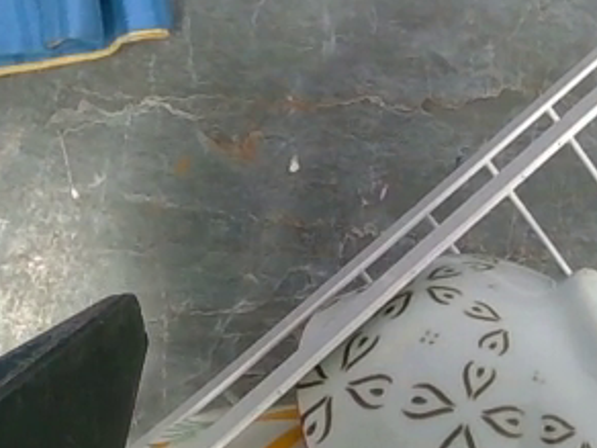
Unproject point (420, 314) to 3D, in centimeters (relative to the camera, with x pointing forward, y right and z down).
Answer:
(17.5, 2.7, 2.0)

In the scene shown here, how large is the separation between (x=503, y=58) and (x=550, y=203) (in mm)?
57

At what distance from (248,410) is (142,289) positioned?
11.2cm

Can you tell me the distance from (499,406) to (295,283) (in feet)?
0.44

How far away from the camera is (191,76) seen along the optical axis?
273mm

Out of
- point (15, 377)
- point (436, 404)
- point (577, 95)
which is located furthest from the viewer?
point (577, 95)

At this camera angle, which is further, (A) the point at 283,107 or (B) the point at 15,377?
(A) the point at 283,107

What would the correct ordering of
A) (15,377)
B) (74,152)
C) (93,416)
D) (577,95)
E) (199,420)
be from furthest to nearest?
(577,95), (74,152), (199,420), (93,416), (15,377)

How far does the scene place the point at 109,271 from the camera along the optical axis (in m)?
0.27

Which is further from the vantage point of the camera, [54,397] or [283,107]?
[283,107]

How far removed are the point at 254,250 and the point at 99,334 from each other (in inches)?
5.86

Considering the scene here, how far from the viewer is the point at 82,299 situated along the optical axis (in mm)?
272

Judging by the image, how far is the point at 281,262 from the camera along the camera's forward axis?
0.918ft

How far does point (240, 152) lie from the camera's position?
276mm

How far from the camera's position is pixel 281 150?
10.94 inches

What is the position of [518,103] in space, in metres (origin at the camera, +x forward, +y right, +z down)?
(0.289, 0.082, -0.045)

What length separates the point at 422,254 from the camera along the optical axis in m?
0.18

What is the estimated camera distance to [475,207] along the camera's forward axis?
0.18 metres

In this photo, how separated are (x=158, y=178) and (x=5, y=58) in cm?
5.9

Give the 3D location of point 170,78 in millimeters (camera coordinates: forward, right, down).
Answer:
(272, -42, -49)

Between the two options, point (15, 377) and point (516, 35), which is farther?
point (516, 35)

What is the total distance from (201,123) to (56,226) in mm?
58

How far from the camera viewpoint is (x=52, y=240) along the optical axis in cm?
26.9
